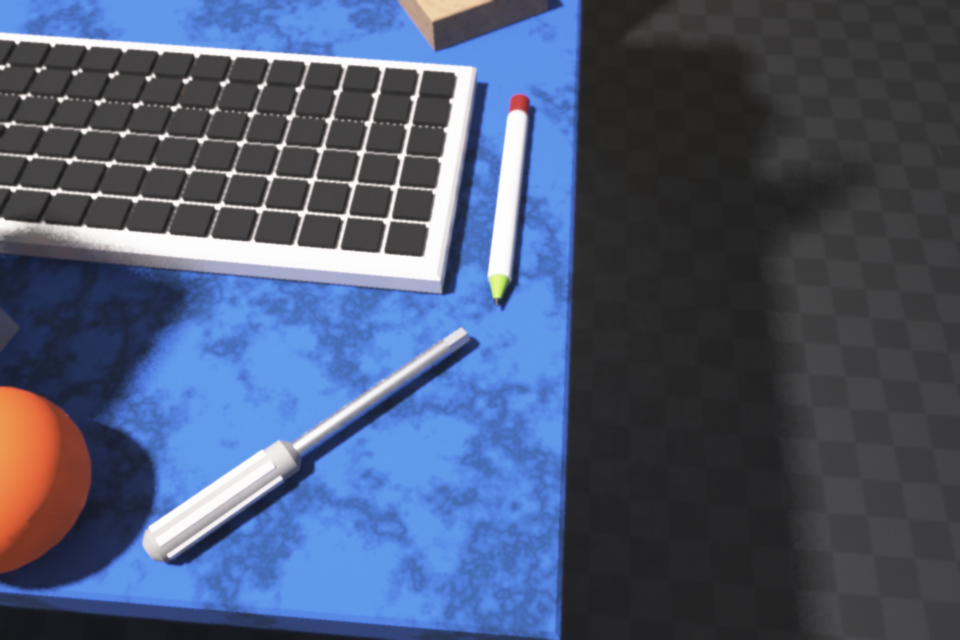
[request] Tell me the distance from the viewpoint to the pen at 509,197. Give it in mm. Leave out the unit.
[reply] 381
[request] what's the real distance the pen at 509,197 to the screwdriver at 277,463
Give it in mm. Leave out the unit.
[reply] 157
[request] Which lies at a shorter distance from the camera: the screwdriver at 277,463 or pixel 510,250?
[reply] screwdriver at 277,463
